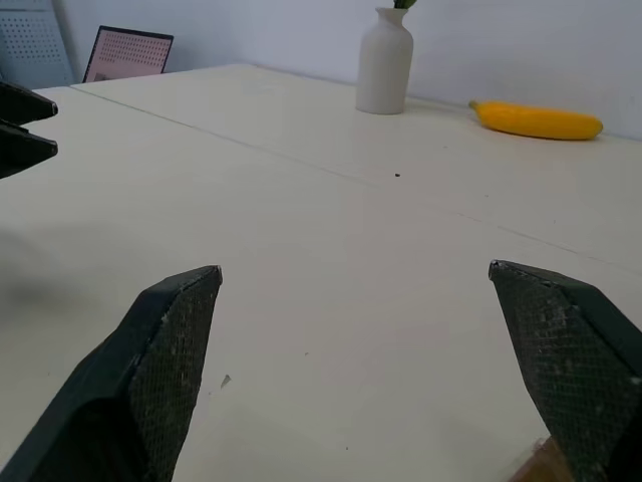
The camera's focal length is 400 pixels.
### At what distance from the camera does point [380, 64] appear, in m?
0.555 m.

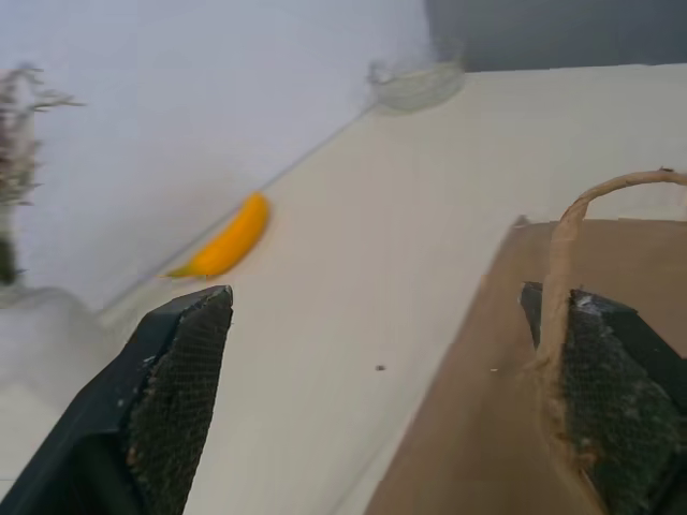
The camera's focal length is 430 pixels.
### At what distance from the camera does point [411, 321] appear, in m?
0.352 m.

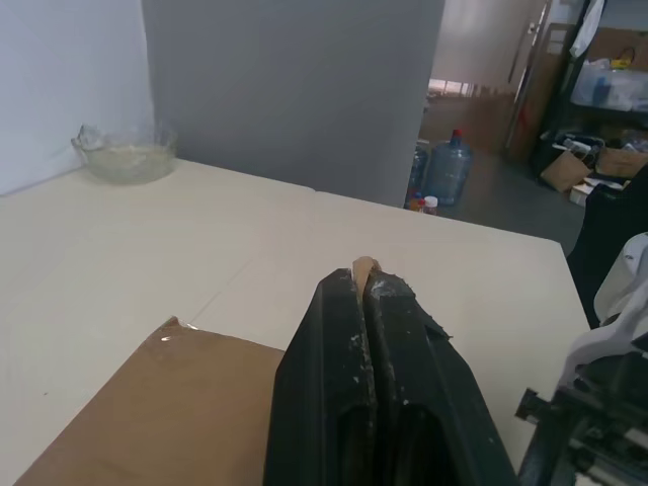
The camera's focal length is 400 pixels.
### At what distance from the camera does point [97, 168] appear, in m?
0.623 m.

